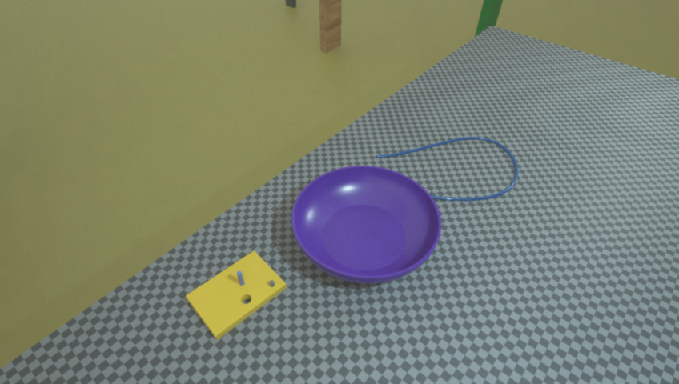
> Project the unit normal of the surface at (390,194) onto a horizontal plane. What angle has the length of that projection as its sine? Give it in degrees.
39 deg
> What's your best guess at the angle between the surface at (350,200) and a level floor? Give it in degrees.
28 deg
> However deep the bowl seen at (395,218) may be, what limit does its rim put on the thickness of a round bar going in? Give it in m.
0.17 meters
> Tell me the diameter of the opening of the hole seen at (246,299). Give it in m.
0.01 meters
